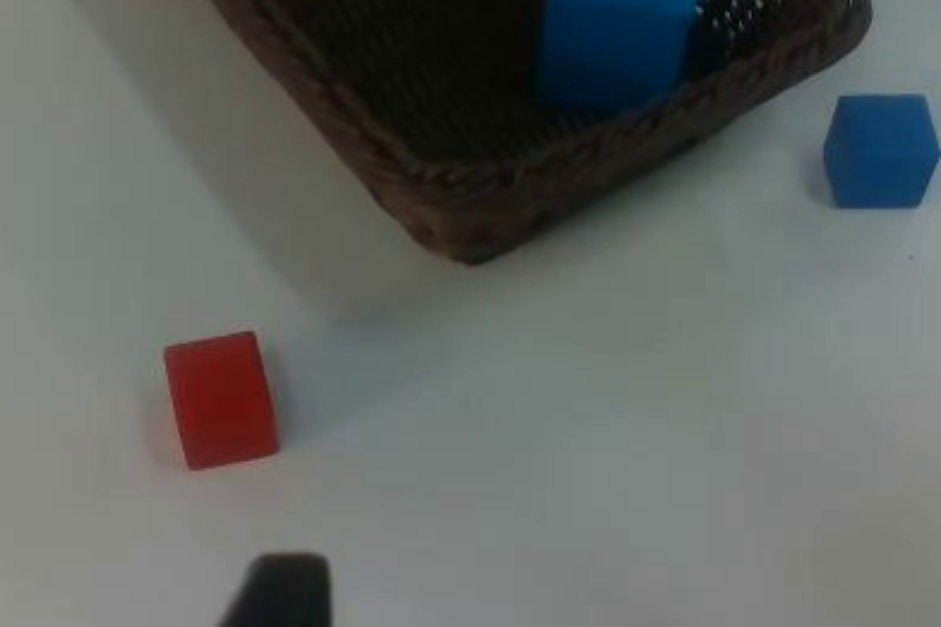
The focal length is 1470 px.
If arms enter from the left and right edges of the photo and the nearer arm always does the grasp, should the left arm take the small blue block seen at (879,147)? Answer: no
If the image were flipped horizontally, which would be further left, the small blue block seen at (879,147) or the small red block seen at (224,411)? Answer: the small blue block
